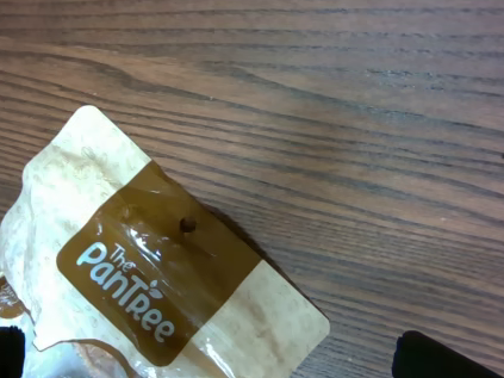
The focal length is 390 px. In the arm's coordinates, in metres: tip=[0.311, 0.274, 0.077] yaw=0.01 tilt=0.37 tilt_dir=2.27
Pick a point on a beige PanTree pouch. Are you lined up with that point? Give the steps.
Beige PanTree pouch: at (170, 328)
Going straight down, the gripper lands at: (255, 259)
Offset right in the picture ≈ -0.033 m
Offset up in the picture ≈ -0.029 m
Picture right, in the arm's axes = (cos(yaw), sin(yaw)) = (cos(0.01), sin(0.01)) = (1.000, 0.010)
Picture up, in the arm's axes = (-sin(yaw), cos(yaw)) = (-0.010, 1.000)
Move = offset right × picture right + offset up × picture up = -0.033 × (1.000, 0.010) + (-0.029) × (-0.010, 1.000) = (-0.033, -0.029) m
Goal = tip + move = (0.311, 0.274) + (-0.033, -0.029) = (0.278, 0.245) m
Length of the move = √((-0.033)² + (-0.029)²) = 0.044 m
Lined up (within 0.02 m)? 0.044 ≥ 0.02, so no
